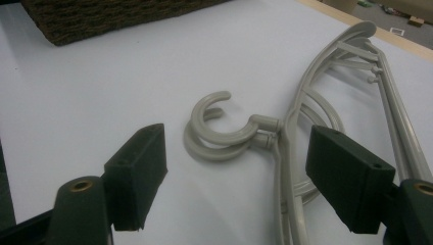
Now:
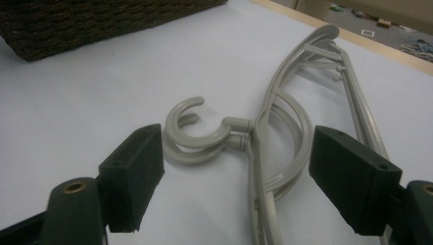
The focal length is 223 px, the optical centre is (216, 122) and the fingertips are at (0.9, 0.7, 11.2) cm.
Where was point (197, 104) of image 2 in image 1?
[224, 99]
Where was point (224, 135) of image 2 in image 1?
[250, 133]
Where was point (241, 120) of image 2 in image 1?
[269, 119]
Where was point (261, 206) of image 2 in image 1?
[288, 210]
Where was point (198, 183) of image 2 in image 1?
[221, 180]
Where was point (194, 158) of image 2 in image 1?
[218, 155]
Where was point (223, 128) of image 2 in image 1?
[250, 125]
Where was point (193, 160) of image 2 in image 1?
[217, 157]
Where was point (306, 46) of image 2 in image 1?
[340, 43]
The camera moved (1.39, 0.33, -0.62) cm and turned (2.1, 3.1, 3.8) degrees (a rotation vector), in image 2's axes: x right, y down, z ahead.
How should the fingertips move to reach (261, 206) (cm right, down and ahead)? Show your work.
Same point in image 1: (288, 210)
Lens distortion: small
Corrected for the turn = (288, 210) rotated by (-2.1, -3.1, -3.8) degrees = (282, 213)
Disparity in x = 282 - 261 = 21 px
Pixels from centre = 282 - 216 = 66 px
Depth = (focal length * move right - pixels from centre * move ahead) / disparity = (223 * 1.39 - 66 * (-0.62)) / 21 = (309.97 - (-40.92)) / 21 = 350.89 / 21 = 16.7 cm
Right of the camera = (x - centre x) * depth / focal length = (261 - 216) * 16.7 / 223 = 3.4 cm
Down from the camera = (y - centre y) * depth / focal length = (206 - 122) * 16.7 / 223 = 6.3 cm
From the fingertips = (right, down, depth) - fingertips = (3.4, 6.3, 16.7) - (0.9, 0.7, 11.2) = (2.5, 5.6, 5.5) cm
If I closed now, would that point be between the fingertips? no
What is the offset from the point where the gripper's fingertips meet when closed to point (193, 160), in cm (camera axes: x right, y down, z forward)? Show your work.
Same point in image 1: (217, 157)
Lens distortion: small
Corrected for the turn = (217, 157) rotated by (-2.1, -3.1, -3.8) degrees = (208, 166)
Disparity in x = 208 - 193 = 15 px
Pixels from centre = 208 - 216 = -8 px
Depth = (focal length * move right - pixels from centre * move ahead) / disparity = (223 * 1.39 - (-8) * (-0.62)) / 15 = (309.97 - 4.96) / 15 = 305.01 / 15 = 20.3 cm
Right of the camera = (x - centre x) * depth / focal length = (193 - 216) * 20.3 / 223 = -2.1 cm
Down from the camera = (y - centre y) * depth / focal length = (160 - 122) * 20.3 / 223 = 3.5 cm
From the fingertips = (right, down, depth) - fingertips = (-2.1, 3.5, 20.3) - (0.9, 0.7, 11.2) = (-3.0, 2.8, 9.1) cm
If I closed now, would that point be between the fingertips? no
